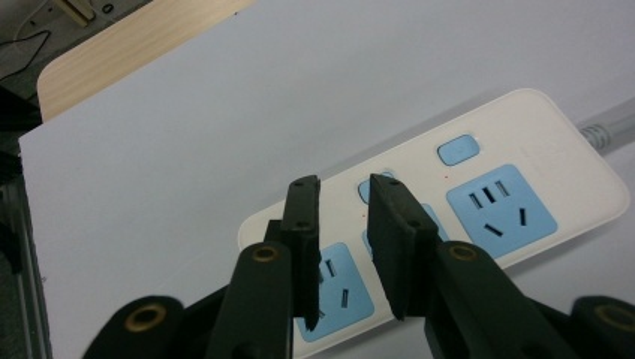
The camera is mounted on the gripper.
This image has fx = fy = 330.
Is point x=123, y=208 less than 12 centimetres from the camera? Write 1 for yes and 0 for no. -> 0
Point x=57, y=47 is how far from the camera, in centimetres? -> 165.2 centimetres
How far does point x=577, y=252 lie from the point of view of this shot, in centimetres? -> 15.7 centimetres
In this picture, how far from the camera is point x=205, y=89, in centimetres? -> 23.9 centimetres
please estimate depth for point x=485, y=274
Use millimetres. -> 63 millimetres
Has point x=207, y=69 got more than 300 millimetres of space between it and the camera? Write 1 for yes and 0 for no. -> 0
